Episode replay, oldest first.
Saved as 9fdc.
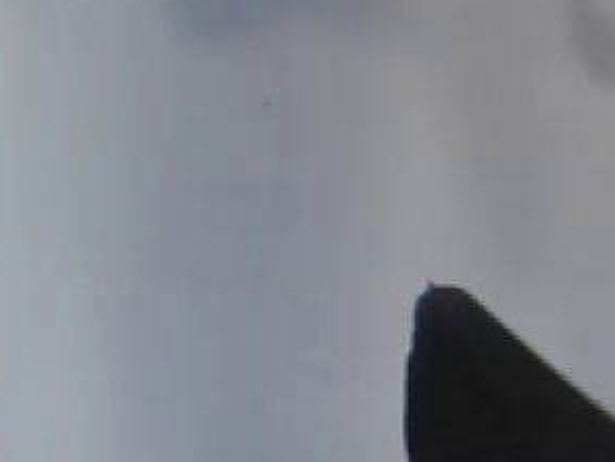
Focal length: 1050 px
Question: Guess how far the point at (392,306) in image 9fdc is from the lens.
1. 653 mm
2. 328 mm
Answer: 2

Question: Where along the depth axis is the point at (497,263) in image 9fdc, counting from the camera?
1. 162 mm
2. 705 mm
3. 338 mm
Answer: 3

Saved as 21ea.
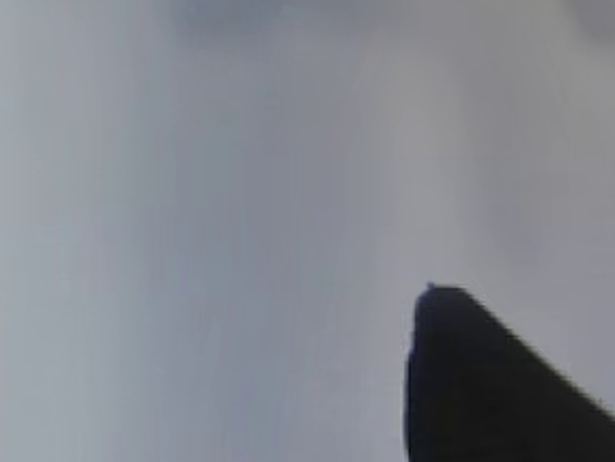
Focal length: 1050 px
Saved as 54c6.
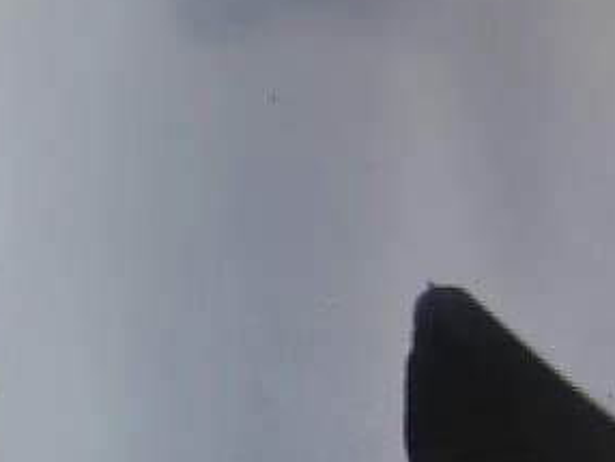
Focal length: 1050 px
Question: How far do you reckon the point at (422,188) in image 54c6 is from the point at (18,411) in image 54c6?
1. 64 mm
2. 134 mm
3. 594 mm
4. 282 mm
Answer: 2

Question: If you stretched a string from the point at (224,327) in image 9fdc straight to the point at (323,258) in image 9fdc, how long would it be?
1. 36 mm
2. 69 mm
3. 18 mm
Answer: 1

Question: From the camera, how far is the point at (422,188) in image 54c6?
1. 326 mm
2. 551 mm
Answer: 1

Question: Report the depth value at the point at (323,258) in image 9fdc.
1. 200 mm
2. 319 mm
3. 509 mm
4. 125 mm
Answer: 2

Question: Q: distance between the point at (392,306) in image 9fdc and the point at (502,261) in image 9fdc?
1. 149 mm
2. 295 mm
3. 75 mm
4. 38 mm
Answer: 4

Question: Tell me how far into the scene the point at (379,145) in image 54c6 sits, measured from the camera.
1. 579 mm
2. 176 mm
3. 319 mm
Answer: 3

